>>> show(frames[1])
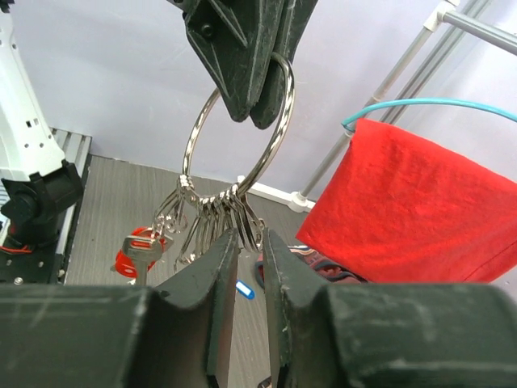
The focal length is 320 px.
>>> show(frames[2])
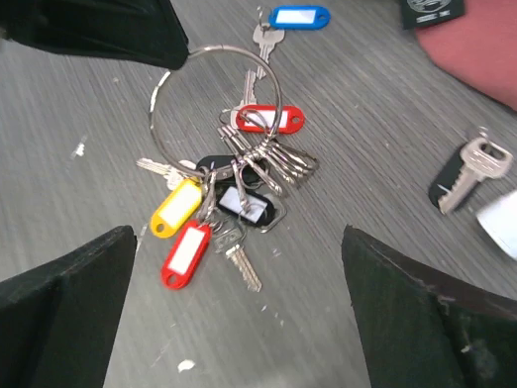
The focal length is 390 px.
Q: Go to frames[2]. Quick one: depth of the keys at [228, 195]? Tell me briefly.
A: The depth of the keys at [228, 195] is 25.9cm.
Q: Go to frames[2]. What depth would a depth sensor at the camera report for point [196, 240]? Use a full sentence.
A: Relative to the camera, point [196, 240] sits at a depth of 25.1cm.
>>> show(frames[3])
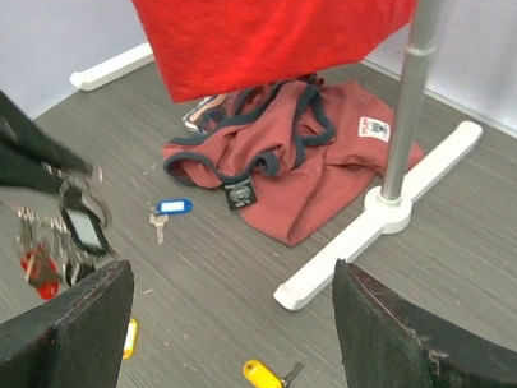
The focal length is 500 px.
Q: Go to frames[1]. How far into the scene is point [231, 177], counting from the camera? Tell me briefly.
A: The z-distance from the camera to point [231, 177] is 92.0cm.
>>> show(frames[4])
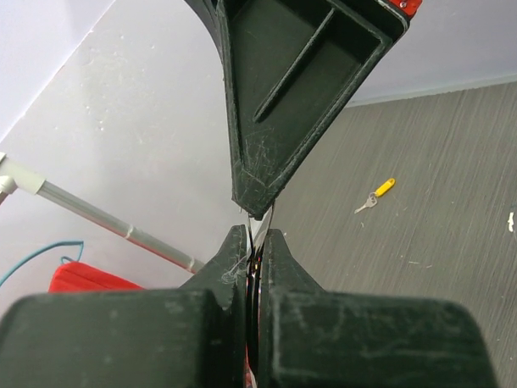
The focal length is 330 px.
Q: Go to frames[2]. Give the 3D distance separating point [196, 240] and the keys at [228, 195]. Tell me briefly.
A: Going straight from point [196, 240] to the keys at [228, 195] covers 3.6cm.
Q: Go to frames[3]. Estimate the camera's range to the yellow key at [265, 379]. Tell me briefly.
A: The depth at the yellow key at [265, 379] is 52.1cm.
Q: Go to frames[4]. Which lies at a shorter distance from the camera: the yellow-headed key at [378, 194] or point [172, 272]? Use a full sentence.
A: Between point [172, 272] and the yellow-headed key at [378, 194], the nearer to the camera turns out to be the yellow-headed key at [378, 194].
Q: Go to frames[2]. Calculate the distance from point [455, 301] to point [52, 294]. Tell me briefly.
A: Point [455, 301] and point [52, 294] sit about 8.6cm from each other.
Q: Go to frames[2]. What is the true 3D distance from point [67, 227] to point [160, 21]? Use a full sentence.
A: The actual distance between point [67, 227] and point [160, 21] is close to 17.9cm.
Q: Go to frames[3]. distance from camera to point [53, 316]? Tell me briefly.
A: The depth of point [53, 316] is 9.5cm.
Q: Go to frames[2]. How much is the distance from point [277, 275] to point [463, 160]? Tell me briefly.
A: Going straight from point [277, 275] to point [463, 160] covers 12.9cm.
